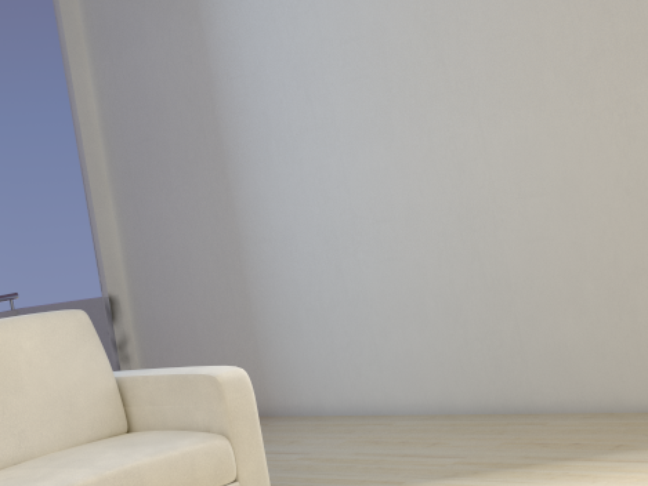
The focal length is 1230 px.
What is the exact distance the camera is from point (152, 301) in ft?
24.3

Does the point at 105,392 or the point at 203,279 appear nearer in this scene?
the point at 105,392

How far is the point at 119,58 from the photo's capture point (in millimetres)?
7326

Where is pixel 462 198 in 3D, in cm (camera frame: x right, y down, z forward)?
(63, -21, 558)

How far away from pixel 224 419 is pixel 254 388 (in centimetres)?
274

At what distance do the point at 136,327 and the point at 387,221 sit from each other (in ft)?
7.49

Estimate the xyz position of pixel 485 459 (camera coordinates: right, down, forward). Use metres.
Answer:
(0.61, 0.82, 4.73)

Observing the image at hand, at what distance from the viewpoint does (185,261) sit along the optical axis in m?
7.13

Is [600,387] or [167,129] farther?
[167,129]

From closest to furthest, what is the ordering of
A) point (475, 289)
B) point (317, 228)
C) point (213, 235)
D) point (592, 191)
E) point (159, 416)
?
point (159, 416) < point (592, 191) < point (475, 289) < point (317, 228) < point (213, 235)

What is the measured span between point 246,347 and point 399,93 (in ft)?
6.07

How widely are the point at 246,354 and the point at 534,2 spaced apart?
2.70 metres

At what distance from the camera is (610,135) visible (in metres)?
4.98

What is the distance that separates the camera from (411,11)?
5638 mm

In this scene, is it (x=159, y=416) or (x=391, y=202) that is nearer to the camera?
(x=159, y=416)

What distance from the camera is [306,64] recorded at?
6.18 meters

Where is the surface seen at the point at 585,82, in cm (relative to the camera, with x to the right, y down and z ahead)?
(108, -66, 502)

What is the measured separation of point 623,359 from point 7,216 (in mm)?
3743

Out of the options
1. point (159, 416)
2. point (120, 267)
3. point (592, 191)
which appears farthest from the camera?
point (120, 267)

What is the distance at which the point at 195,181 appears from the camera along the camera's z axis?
6.96 m

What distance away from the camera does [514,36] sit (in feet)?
17.2

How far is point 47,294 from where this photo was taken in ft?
23.8

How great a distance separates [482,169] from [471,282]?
1.74ft
